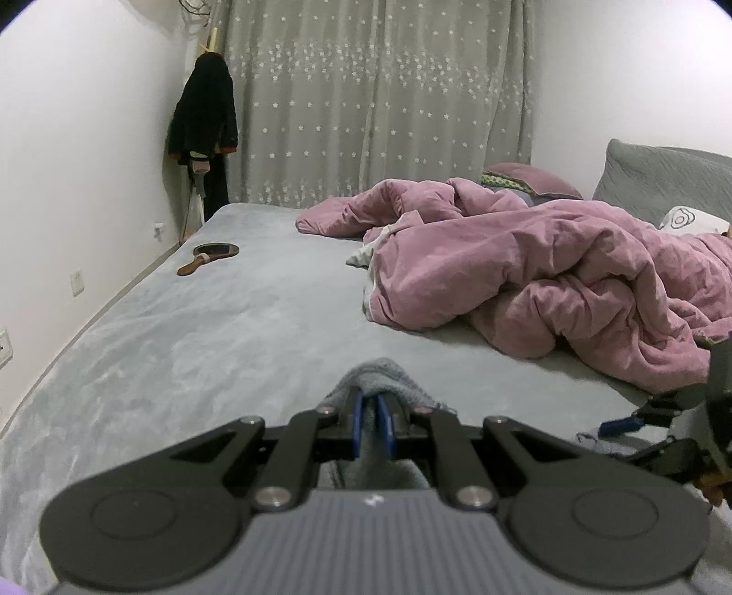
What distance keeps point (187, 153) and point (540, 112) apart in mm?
2762

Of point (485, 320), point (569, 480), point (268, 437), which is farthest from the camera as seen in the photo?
point (485, 320)

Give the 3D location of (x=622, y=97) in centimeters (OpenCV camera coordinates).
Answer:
(162.1, -141.1, 141.9)

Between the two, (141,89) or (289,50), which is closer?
(141,89)

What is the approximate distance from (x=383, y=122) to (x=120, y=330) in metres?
2.267

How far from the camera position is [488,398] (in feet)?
1.331

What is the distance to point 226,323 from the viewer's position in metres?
0.518

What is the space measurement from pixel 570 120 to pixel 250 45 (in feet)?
7.997

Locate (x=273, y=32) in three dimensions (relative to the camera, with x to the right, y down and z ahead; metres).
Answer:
(-0.714, -2.013, 1.728)

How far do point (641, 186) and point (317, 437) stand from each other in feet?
6.963

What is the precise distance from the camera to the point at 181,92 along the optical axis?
182.2 cm

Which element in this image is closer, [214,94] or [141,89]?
[141,89]

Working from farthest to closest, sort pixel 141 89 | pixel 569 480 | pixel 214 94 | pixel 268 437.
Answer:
pixel 214 94, pixel 141 89, pixel 268 437, pixel 569 480

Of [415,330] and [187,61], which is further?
[187,61]

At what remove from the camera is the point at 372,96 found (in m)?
2.086

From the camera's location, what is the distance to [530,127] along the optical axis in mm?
2398

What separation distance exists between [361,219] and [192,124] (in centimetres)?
159.1

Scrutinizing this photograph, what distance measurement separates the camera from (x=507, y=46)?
2.016 meters

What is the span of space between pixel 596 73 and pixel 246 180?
2690 millimetres

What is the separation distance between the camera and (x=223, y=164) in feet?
6.805

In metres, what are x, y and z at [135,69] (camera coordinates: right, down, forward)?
(-1.313, -1.348, 1.148)

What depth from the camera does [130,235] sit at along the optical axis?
1.489 m

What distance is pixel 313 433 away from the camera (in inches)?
3.50
